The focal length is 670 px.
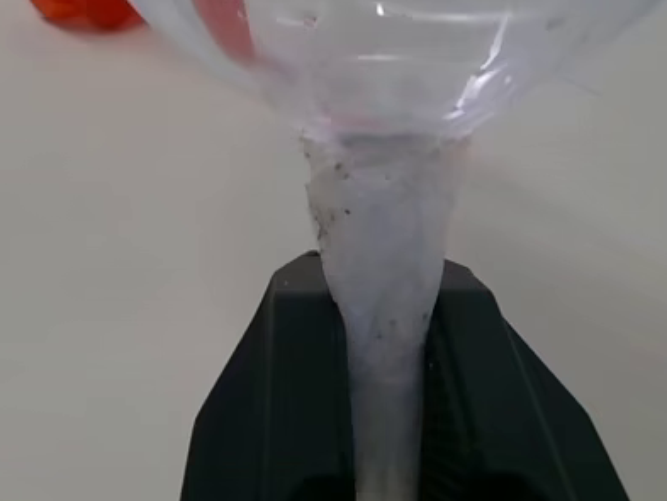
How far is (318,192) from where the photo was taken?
0.073 meters

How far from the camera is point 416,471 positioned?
7.5 cm

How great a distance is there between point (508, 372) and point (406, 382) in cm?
1.1

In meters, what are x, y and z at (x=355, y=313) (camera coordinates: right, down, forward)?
(0.002, 0.007, 0.073)

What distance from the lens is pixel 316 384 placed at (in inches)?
2.50

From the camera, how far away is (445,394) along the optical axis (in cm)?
6.6

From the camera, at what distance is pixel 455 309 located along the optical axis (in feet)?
0.239

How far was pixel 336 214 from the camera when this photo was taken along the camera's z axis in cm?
7.2

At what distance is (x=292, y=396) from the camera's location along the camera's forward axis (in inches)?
2.45

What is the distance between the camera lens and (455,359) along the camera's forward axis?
0.222 feet

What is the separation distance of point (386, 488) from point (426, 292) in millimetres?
22

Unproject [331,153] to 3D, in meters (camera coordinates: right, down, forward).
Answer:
(0.000, -0.010, 0.070)

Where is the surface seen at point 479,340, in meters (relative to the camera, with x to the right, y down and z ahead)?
(0.015, 0.009, 0.070)

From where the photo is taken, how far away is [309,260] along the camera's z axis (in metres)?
0.081
